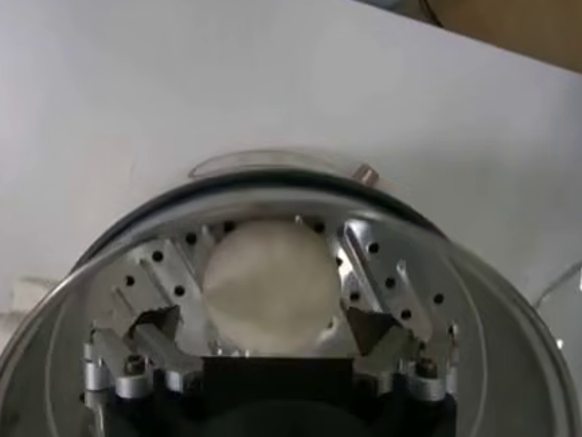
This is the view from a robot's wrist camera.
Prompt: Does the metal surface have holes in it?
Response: Yes, several small dark holes

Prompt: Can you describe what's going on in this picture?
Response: A gripper with two jaws is reaching over a pale, round, bun-like item that sits on a shiny metal surface with holes in it. The metal surface is inside a round pot or steamer with a clear rim. Around it is a plain whitish tabletop, with a brown area in the top right corner.

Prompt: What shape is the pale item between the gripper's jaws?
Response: Round, like a disc or ball

Prompt: How far away does the bun @ (x=268, y=289) sit from the point where this was shot?
Response: 219 millimetres or so.

